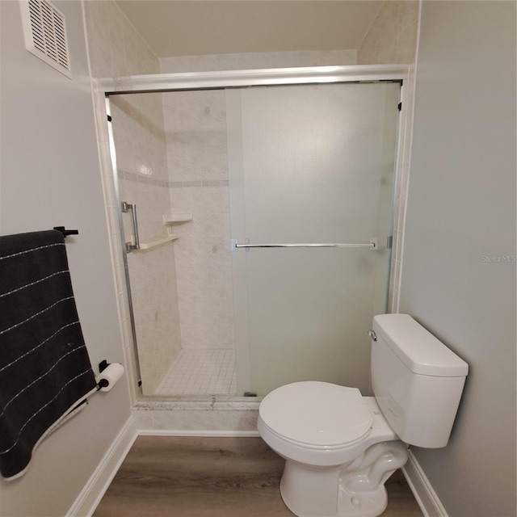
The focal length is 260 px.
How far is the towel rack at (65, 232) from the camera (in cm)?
99.7
